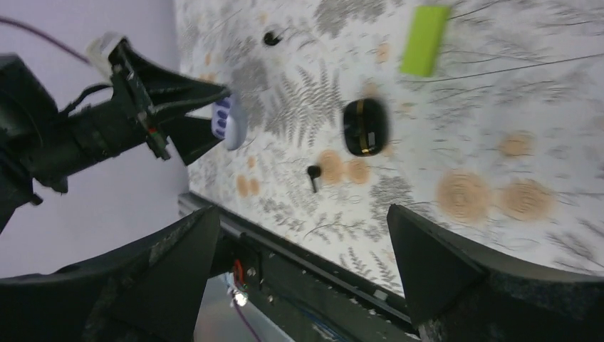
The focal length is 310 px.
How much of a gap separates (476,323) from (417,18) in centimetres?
22.8

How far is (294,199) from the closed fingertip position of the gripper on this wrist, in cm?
26.0

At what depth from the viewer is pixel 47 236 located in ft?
2.082

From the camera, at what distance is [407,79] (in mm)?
262

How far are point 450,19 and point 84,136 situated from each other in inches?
13.60

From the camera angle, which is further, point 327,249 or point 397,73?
point 327,249

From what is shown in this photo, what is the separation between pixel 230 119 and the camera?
32.6 cm

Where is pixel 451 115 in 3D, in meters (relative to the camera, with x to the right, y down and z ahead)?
(0.114, -0.045, 0.237)

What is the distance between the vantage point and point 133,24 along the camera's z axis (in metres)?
0.683

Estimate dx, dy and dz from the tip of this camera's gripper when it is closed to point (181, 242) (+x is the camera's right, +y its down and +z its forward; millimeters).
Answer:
(-41, 5, -44)

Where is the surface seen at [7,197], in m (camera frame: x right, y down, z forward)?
(-0.274, 0.021, 0.281)

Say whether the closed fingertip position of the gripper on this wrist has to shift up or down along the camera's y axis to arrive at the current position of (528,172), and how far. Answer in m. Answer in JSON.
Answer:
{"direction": "up", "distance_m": 0.019}

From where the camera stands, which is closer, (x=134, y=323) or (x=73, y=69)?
(x=134, y=323)

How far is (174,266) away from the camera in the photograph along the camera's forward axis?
0.099 m

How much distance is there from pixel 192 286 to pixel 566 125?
8.86 inches

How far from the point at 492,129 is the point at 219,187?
483 mm

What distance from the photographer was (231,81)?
497 mm

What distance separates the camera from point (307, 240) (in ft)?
1.305

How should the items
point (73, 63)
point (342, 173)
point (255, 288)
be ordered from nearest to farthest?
point (342, 173), point (255, 288), point (73, 63)

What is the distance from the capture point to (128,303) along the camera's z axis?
7.4 cm

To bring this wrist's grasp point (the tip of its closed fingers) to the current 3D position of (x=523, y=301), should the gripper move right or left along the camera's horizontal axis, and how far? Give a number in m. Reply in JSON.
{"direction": "right", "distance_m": 0.042}

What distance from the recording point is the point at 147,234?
30.22 inches

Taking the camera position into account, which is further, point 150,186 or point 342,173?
point 150,186

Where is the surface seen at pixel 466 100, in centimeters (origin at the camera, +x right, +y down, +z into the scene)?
(12.0, -5.5, 22.8)

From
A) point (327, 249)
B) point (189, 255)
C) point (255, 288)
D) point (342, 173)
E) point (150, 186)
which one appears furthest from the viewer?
point (150, 186)

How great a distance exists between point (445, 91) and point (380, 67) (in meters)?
0.067

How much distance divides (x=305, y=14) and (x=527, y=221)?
0.295 meters
